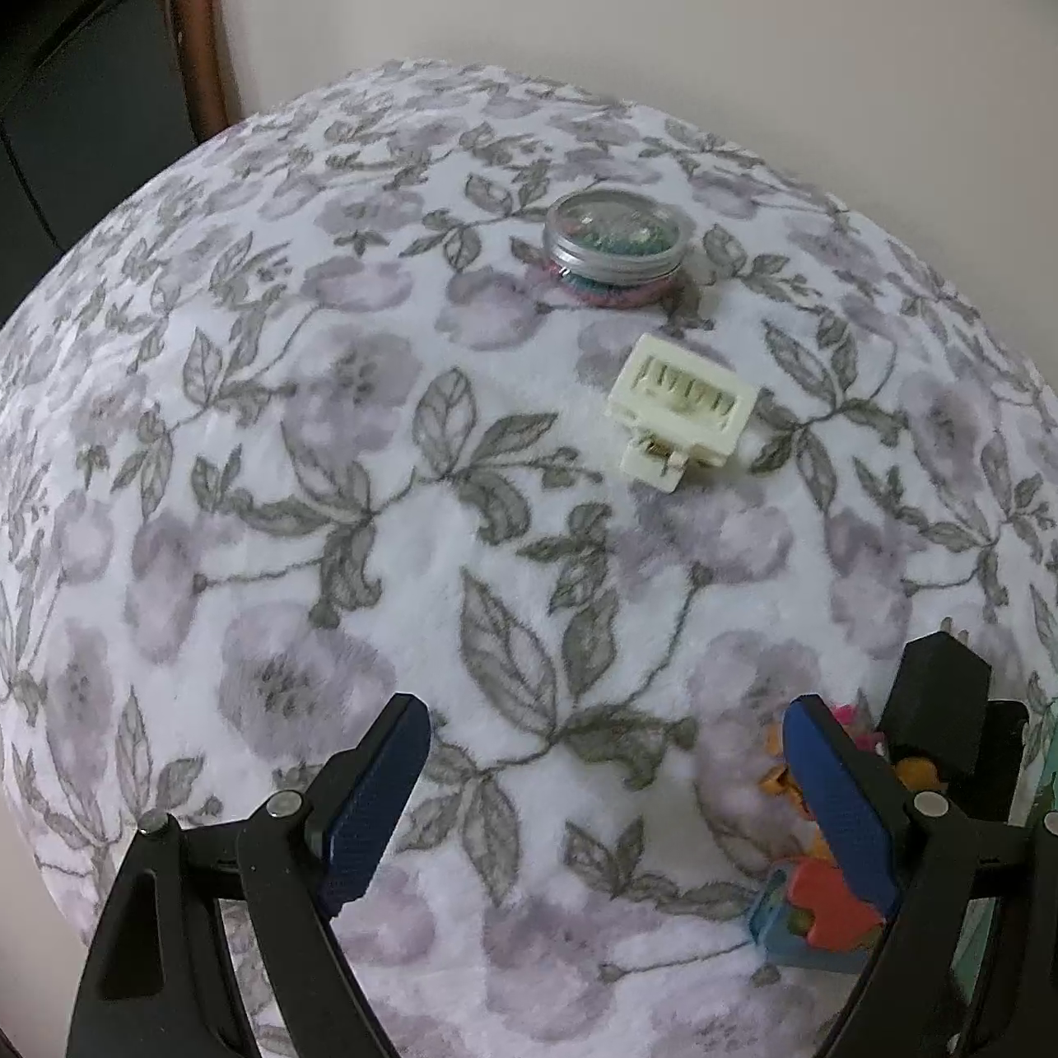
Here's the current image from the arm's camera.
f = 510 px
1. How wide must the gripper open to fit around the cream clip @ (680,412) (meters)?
0.050 m.
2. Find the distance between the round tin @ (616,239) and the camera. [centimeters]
19.7 cm.
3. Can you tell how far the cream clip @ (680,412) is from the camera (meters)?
0.179 m.
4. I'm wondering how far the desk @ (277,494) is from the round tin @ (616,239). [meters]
0.183 m.
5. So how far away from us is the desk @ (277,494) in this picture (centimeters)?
16.8 cm.
